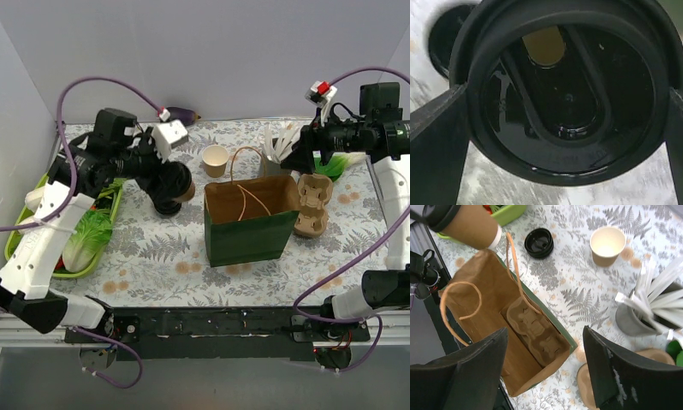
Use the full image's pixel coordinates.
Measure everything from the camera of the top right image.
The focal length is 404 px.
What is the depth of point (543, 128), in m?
0.146
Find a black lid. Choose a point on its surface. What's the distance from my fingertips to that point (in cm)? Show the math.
Where the fingertips would meet: pixel (567, 97), depth ≈ 14.9 cm
Black lid: pixel (567, 68), depth ≈ 14.4 cm
Ahead = object depth - fingertip depth = 14.4 - 14.9 = -0.5 cm
Right of the fingertips ≈ 0.0 cm
Down from the fingertips ≈ -1.1 cm
Straight-line distance = √(ahead² + right² + down²) = √((-0.5)² + 0.0² + (-1.1)²) = 1.2 cm
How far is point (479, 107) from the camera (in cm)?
13.9
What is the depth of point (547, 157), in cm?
15.1
